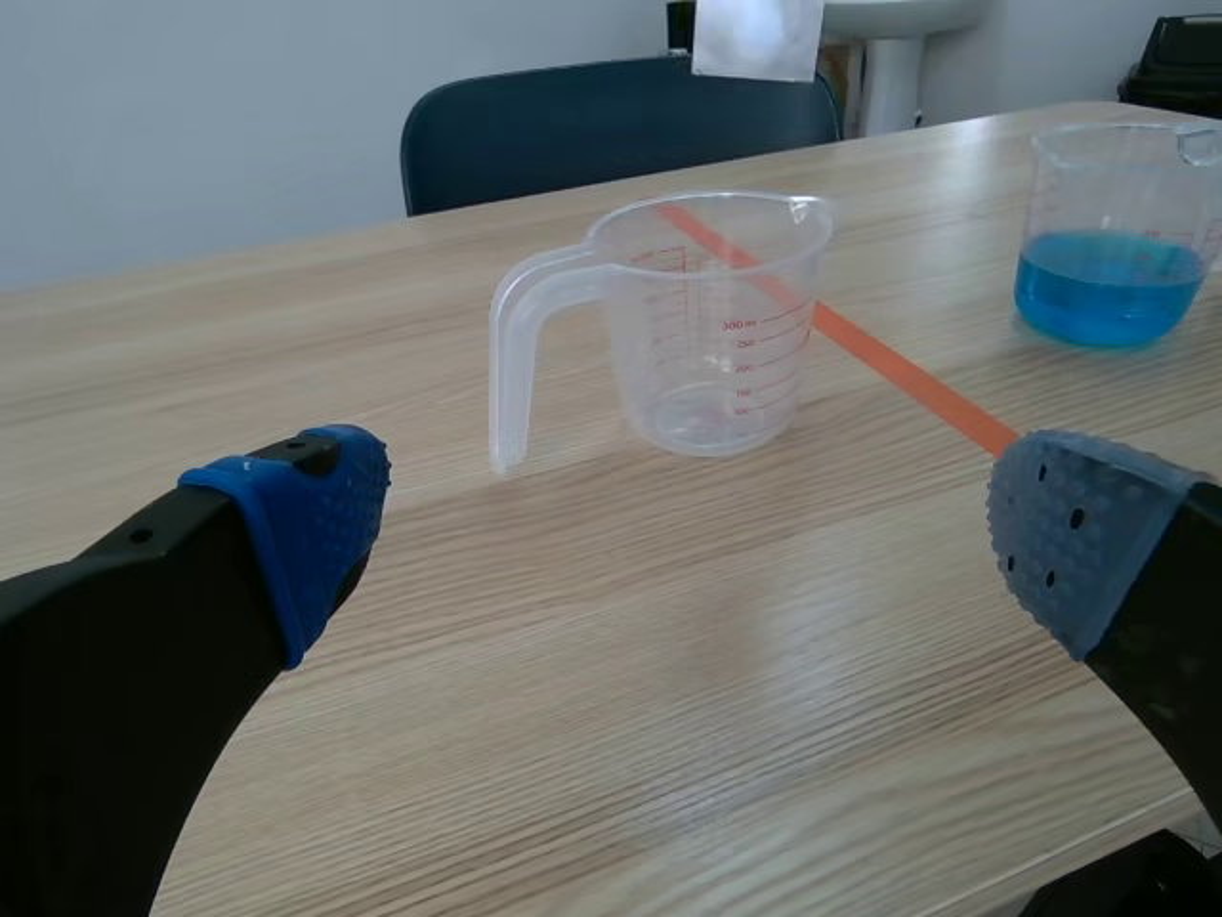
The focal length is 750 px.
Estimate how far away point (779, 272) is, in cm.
26.0
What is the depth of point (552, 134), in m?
0.733
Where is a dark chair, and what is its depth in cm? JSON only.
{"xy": [611, 119], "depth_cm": 74.6}
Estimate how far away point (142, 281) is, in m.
0.554
